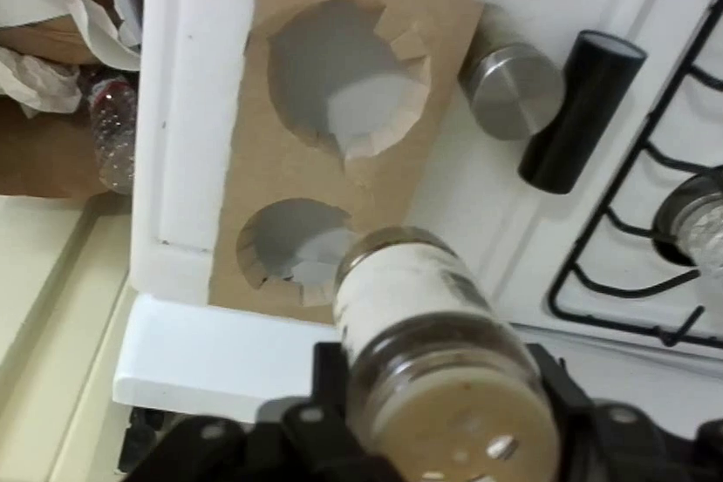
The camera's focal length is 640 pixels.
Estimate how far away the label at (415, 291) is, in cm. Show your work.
True size ≈ 3.9 cm
Endpoints: (334, 315), (469, 276)
Apparent size = √((469 - 334)² + (315 - 276)²) = 141 px
Distance from the camera = focal length · true size / apparent size = 640 · 3.9 / 141 = 17.7 cm
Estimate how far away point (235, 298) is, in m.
0.420
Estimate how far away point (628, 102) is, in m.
0.443
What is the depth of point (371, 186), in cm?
36.3
